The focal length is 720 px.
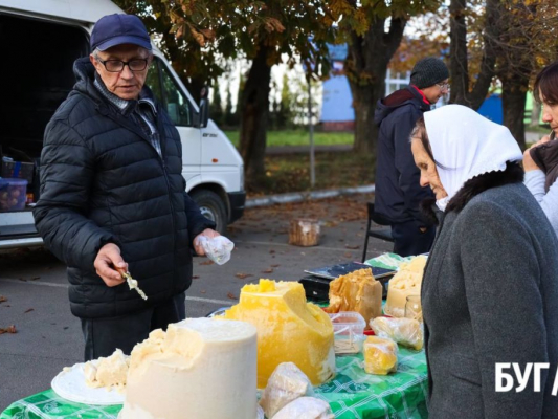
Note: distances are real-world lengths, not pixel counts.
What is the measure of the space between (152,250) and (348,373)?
942mm

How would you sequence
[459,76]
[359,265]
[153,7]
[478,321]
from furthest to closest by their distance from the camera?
[459,76] → [153,7] → [359,265] → [478,321]

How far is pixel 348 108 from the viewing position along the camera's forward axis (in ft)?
144

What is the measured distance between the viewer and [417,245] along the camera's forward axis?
5.58 meters

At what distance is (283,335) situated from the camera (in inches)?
95.9

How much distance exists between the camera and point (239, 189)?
9763 millimetres

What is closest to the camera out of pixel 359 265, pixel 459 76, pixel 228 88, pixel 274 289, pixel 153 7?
pixel 274 289

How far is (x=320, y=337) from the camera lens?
2503 millimetres

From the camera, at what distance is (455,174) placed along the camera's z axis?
2.10 m

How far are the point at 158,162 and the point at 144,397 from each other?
123 centimetres

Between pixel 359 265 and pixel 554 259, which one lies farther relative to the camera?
pixel 359 265

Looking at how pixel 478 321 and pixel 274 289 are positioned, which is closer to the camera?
pixel 478 321

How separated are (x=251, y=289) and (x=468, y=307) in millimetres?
844

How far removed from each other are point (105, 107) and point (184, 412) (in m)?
1.41

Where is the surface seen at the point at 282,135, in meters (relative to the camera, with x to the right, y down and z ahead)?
(0.15, -3.61, 35.38)

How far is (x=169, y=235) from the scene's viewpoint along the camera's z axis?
303cm

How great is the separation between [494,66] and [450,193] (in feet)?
31.7

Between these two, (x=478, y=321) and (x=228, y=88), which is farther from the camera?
(x=228, y=88)

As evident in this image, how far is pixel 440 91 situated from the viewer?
5.61 meters

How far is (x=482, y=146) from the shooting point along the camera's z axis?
2.05 meters

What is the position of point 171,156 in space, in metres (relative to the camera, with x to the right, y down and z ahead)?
(-0.47, -0.23, 3.13)

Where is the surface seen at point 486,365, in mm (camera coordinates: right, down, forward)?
(568, 426, 1976)

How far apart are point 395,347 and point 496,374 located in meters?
0.78
